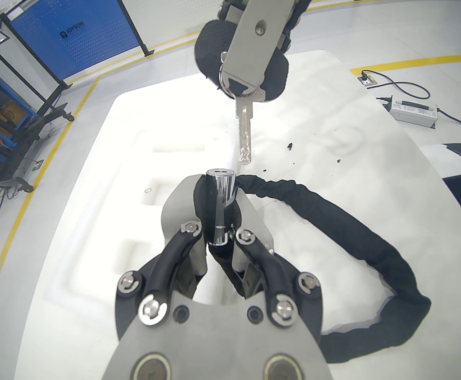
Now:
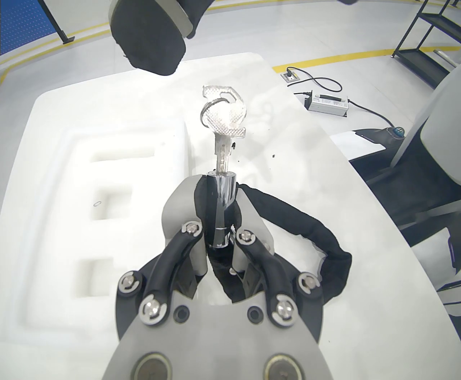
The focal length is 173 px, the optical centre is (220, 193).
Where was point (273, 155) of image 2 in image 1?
[338, 160]
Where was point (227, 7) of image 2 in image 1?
hidden
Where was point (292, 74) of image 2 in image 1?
[368, 77]
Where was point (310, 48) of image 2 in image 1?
[391, 49]
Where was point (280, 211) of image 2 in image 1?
[340, 227]
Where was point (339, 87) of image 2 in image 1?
[426, 94]
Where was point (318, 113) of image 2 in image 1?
[399, 121]
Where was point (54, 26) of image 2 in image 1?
[138, 40]
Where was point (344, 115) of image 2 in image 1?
[432, 126]
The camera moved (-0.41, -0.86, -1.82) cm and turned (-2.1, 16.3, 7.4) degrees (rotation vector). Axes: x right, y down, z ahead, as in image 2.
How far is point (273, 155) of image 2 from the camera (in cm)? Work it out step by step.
Match in image 1: (338, 160)
Lens distortion: small
Without the rotation = (338, 160) rotated by (2.1, -16.3, -7.4) degrees = (272, 148)
Parallax in y = 148 − 155 = -7 px, too small to triangulate
Estimated depth ≈ 30.5 cm
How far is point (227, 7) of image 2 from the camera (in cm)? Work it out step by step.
Match in image 1: hidden, so can't triangulate
Estimated depth ≈ 211.1 cm
